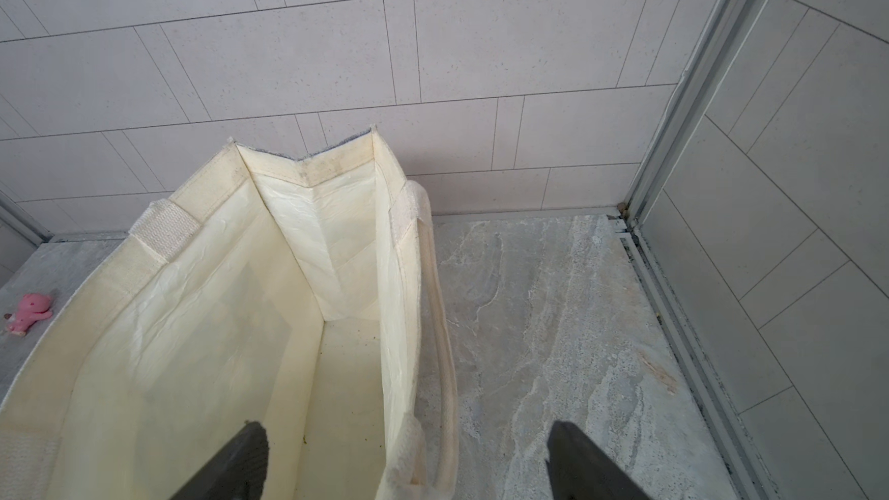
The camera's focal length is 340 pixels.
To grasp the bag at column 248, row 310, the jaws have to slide left.
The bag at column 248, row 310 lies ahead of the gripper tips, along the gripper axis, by 22.1 centimeters.
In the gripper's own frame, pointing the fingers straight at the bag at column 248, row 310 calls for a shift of 16.7 centimeters to the left and 12.9 centimeters down.
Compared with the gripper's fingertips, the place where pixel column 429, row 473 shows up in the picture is lower.
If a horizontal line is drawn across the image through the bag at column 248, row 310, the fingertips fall below it.
